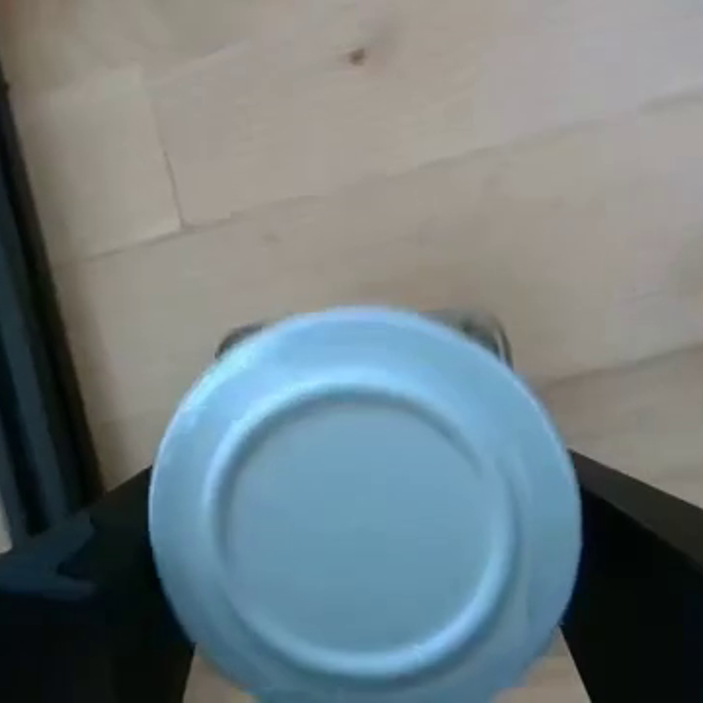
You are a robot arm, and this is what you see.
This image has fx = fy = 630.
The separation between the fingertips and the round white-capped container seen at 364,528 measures 1.8 inches.
